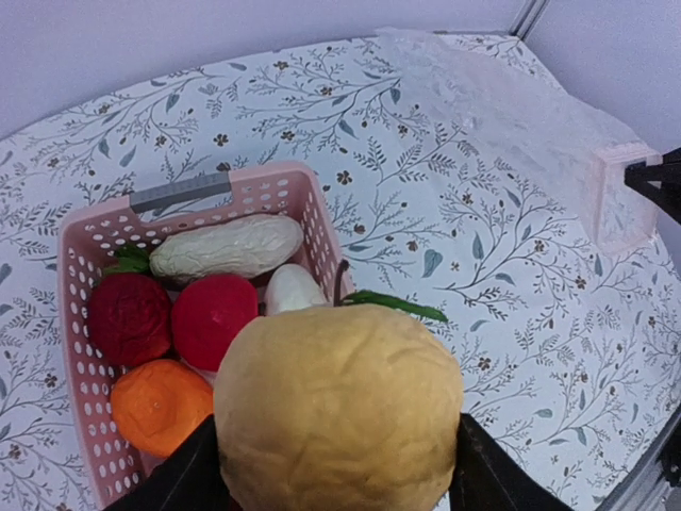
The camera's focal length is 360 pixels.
How far away does pixel (559,415) sit from the point where this was shot? (in mm)
310 millimetres
I'd like to know which is nearer the camera: pixel (582,374) or pixel (175,442).
Pixel (175,442)
Pixel (250,91) is less than 200 millimetres from camera, true? Answer yes or no.
No
Please report the distance between the lens and pixel (382,16). (in mm)
476 millimetres
what depth is pixel (550,477) at
(in mm)
283 millimetres
